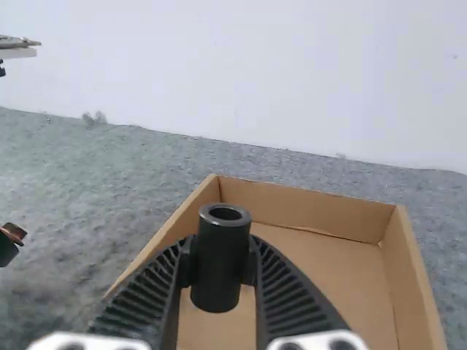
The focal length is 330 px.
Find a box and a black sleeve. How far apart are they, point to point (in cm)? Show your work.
Box: at (306, 195), depth ≈ 26.3 cm
Black sleeve: at (219, 256), depth ≈ 10.8 cm
Gap across the image ≈ 6.4 cm
Depth gap = 26.3 − 10.8 = 15.5 cm
Distance = √(gap across the image² + depth gap²) = √(6.4² + 15.5²) = 16.8 cm
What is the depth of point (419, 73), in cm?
33.9
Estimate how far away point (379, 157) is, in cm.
39.2
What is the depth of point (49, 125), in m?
0.467
